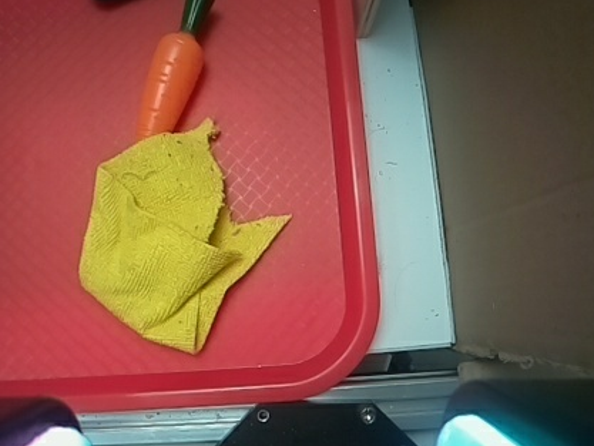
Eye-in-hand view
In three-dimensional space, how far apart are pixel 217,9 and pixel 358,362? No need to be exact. The 3D distance between pixel 217,9 and pixel 358,362 comes to 256 millimetres.
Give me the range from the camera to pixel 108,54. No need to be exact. Judging by eye, pixel 108,54 is 318 millimetres from the camera.
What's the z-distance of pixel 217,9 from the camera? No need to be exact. In this image, the depth of pixel 217,9 is roughly 328 millimetres.
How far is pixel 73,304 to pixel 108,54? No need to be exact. Measured point to point, pixel 73,304 and pixel 108,54 are 172 millimetres apart.
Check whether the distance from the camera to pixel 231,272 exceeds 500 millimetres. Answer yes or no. No.
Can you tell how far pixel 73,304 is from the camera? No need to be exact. From the lens, pixel 73,304 is about 288 millimetres away.
